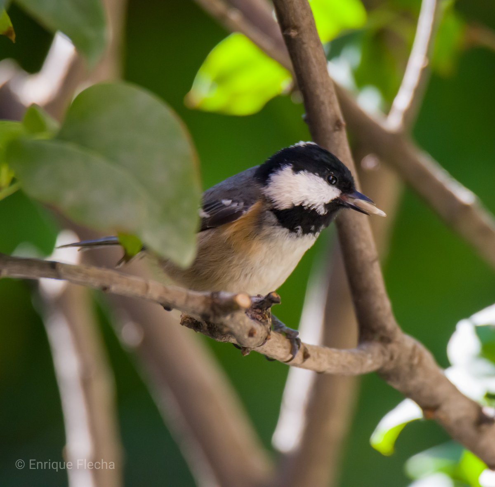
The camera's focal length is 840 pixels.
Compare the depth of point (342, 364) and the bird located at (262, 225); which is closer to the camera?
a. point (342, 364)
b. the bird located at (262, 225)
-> a. point (342, 364)
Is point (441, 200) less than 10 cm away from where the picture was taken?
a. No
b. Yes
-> a. No
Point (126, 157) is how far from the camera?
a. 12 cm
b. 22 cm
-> a. 12 cm
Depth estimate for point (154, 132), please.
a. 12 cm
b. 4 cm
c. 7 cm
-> a. 12 cm
